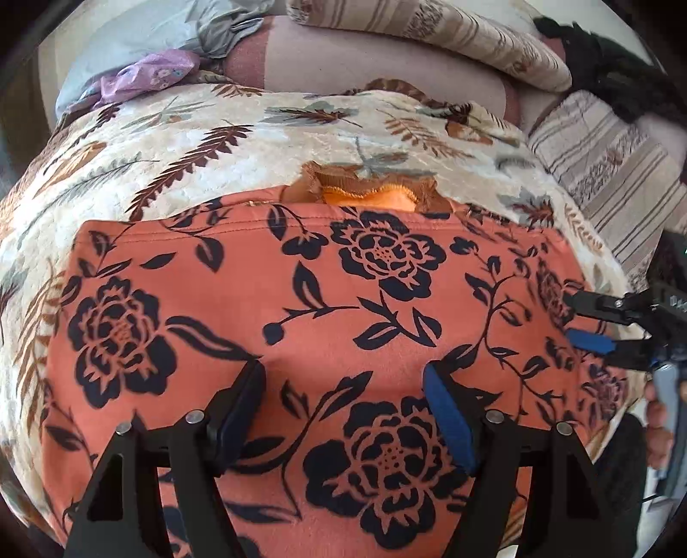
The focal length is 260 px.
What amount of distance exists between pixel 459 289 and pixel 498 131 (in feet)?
1.96

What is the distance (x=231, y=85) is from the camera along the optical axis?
1.200 feet

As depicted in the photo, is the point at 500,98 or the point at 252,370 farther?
the point at 500,98

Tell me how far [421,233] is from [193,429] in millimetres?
182

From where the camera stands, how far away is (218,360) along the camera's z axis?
4.43 inches

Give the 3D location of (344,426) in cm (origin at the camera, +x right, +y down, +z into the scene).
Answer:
(0.1, 5.8, 10.8)

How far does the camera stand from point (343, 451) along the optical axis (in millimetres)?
101

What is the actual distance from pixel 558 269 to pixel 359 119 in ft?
1.16

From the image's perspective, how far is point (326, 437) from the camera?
10.4 centimetres

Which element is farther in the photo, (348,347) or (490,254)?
(490,254)

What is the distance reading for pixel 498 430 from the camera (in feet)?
0.21

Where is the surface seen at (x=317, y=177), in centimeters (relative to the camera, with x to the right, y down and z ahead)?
(-2.1, -9.7, 20.2)

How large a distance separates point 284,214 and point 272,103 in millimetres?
346

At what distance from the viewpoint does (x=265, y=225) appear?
16.3 centimetres

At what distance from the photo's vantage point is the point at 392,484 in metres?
0.10

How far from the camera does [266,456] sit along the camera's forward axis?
94 mm

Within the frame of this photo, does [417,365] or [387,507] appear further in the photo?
[417,365]

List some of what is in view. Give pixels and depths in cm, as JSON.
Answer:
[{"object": "orange ruffled collar", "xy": [369, 195], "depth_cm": 22.4}]
